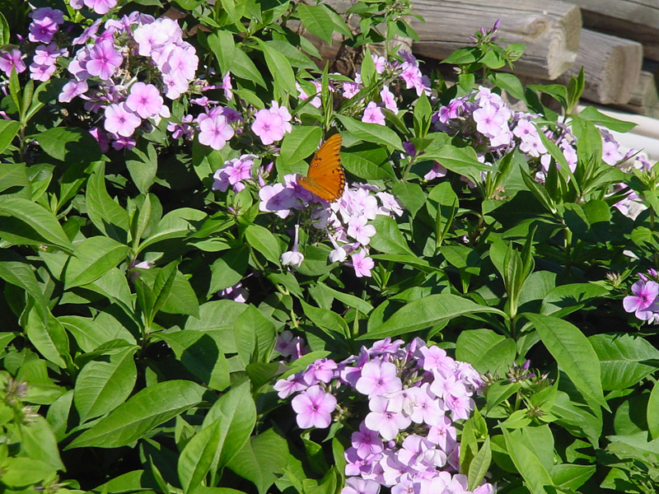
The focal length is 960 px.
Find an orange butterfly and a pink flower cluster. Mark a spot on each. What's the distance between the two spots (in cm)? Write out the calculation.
Orange butterfly: at (325, 171), depth ≈ 67.6 cm
Pink flower cluster: at (333, 219), depth ≈ 70.0 cm
Difference in the image plane ≈ 3.4 cm
Depth difference = 70.0 - 67.6 = 2.4 cm
Distance = sqrt(difference in the image plane^2 + depth difference^2) = sqrt(3.4^2 + 2.4^2) = 4.2 cm
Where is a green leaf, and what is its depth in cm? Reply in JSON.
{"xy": [426, 314], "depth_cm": 62.0}
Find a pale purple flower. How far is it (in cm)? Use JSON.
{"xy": [314, 407], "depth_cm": 59.5}
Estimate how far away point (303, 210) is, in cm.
69.4
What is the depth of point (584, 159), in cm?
74.8
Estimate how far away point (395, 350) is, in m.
0.610
